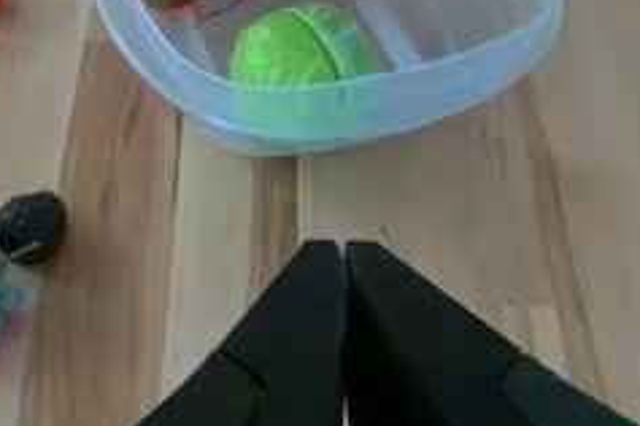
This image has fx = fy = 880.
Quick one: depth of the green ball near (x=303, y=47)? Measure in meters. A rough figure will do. 0.30 m
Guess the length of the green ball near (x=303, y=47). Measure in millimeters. 47 mm
